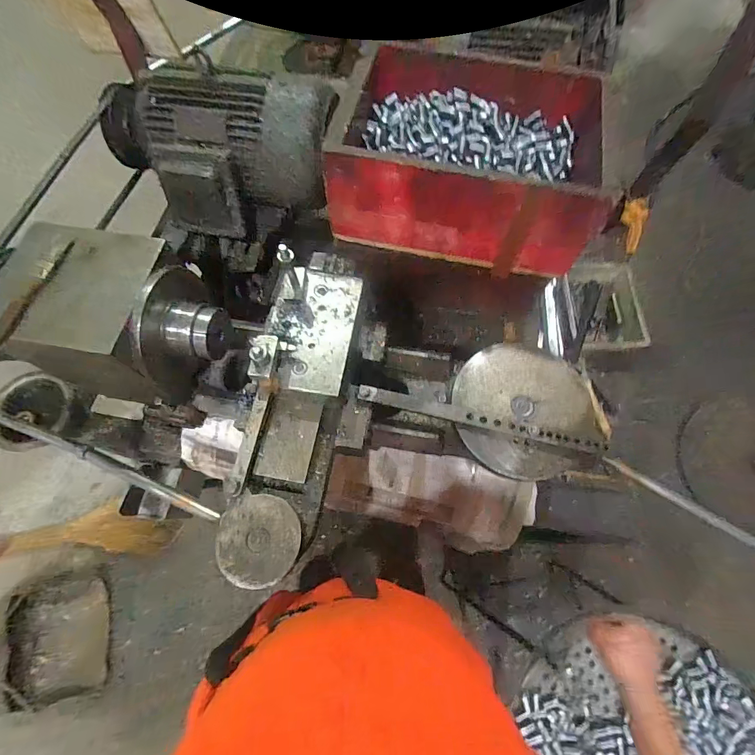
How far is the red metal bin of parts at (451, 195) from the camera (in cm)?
57.8
